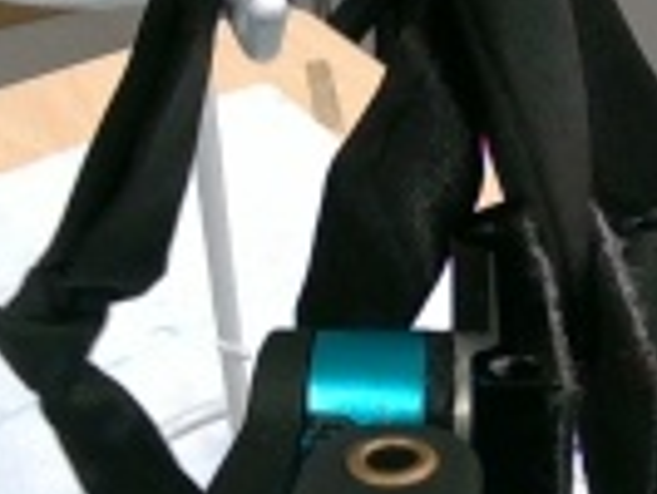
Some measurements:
Query: I want to know how far pixel (269, 86) is from the camera. Answer in mm.
Result: 522
Query: At what distance from the camera does the strap at (491, 32) appear (mm)? If it isn't there, say "none".
Result: 98
